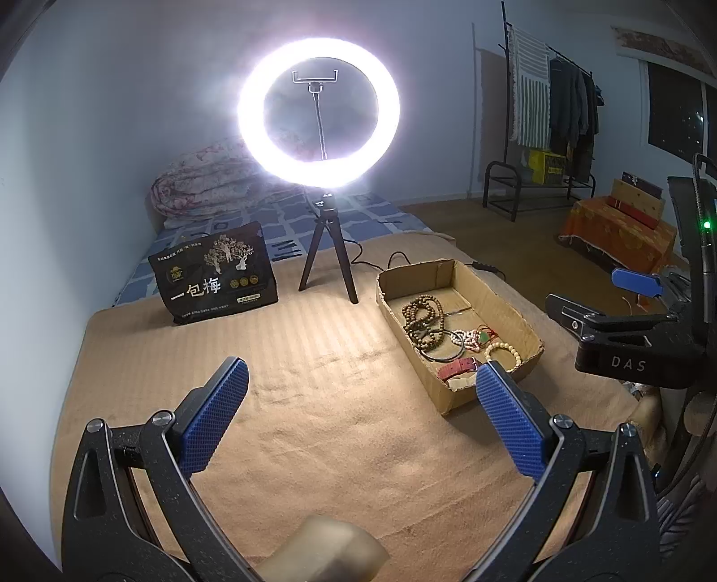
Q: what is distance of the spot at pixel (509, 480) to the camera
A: 22.0 cm
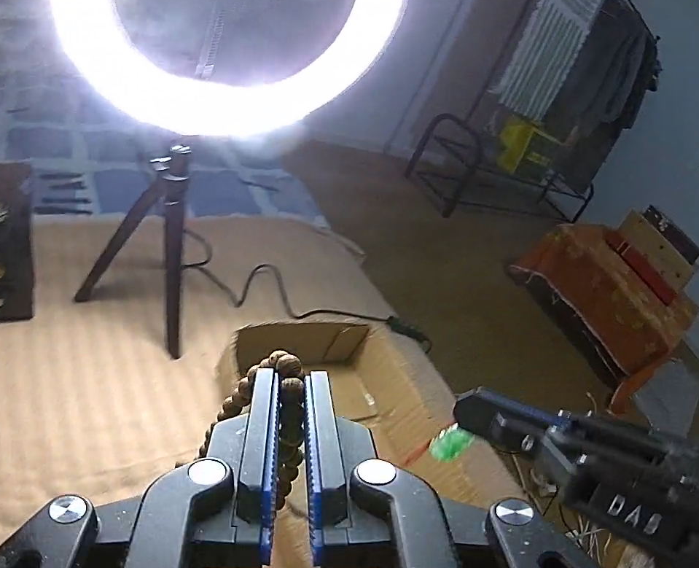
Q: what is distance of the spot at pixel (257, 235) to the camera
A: 63.2 cm
